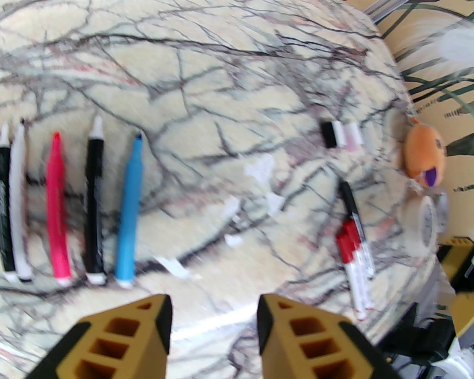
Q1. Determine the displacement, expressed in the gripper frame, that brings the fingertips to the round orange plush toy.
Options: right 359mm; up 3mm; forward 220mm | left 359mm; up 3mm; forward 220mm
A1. right 359mm; up 3mm; forward 220mm

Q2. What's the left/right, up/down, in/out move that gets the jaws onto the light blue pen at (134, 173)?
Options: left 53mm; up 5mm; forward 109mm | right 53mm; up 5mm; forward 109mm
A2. left 53mm; up 5mm; forward 109mm

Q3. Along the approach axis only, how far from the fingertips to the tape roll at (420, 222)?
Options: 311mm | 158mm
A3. 158mm

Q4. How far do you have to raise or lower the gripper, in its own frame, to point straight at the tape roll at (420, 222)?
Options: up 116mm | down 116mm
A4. down 116mm

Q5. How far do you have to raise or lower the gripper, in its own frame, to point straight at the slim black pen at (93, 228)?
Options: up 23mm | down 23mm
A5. down 23mm

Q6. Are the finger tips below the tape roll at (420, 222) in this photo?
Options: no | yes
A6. yes

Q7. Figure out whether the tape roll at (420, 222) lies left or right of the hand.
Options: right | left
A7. right

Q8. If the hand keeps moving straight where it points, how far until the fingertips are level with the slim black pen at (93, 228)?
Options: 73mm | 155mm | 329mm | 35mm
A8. 73mm

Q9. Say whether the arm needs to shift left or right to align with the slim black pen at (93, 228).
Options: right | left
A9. left

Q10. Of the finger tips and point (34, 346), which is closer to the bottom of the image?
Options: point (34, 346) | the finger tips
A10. point (34, 346)

